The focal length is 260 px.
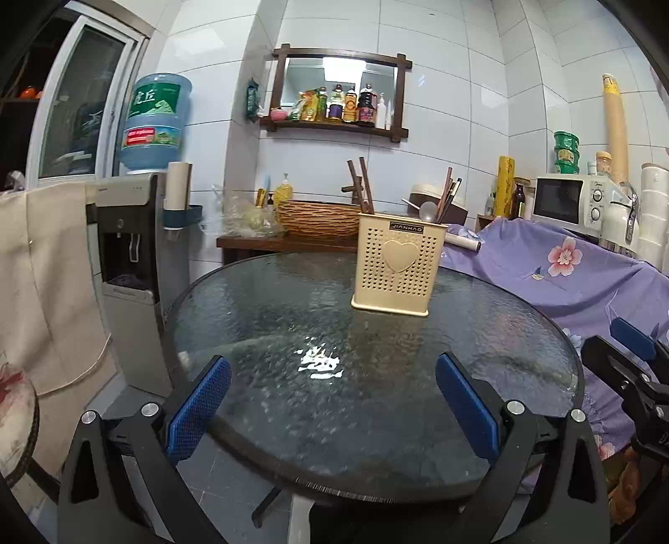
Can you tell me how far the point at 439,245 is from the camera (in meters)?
0.373

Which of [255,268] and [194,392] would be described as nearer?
[194,392]

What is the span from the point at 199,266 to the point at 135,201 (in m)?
0.433

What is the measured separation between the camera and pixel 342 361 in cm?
28.8

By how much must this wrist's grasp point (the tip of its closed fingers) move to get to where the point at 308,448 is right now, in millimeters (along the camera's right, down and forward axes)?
(-20, 96, 39)

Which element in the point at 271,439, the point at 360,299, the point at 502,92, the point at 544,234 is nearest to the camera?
the point at 271,439

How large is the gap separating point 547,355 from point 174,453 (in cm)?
47.4

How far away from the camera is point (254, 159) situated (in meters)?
1.201

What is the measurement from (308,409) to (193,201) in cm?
100.8

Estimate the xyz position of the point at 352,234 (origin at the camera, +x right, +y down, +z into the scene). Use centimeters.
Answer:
(7.3, -18.4, 100.7)

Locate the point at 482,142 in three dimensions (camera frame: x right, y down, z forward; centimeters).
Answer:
(88.7, -82.6, 117.7)

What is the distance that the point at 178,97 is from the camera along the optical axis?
2.083 feet

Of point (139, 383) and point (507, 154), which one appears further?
point (507, 154)

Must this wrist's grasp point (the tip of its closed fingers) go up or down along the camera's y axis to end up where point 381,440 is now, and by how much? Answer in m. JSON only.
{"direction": "down", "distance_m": 0.097}

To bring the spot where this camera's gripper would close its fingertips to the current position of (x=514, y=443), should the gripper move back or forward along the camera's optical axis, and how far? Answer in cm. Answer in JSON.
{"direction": "back", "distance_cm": 8.2}

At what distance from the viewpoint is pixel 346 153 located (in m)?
1.233

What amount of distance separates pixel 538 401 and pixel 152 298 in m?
1.048

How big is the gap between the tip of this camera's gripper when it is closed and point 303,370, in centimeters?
15.2

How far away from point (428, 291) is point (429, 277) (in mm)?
24

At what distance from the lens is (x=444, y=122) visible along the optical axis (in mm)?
1153

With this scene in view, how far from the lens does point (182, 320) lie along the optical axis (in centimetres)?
32.9

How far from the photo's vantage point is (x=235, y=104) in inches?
31.98

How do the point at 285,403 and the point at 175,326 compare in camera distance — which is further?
the point at 175,326

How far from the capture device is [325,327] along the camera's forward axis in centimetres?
36.1

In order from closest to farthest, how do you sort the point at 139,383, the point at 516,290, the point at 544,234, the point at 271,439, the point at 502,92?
the point at 271,439
the point at 516,290
the point at 544,234
the point at 139,383
the point at 502,92

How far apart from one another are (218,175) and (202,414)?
102.6 cm

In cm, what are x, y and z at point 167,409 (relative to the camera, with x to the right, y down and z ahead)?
(-5.7, 4.4, 6.6)
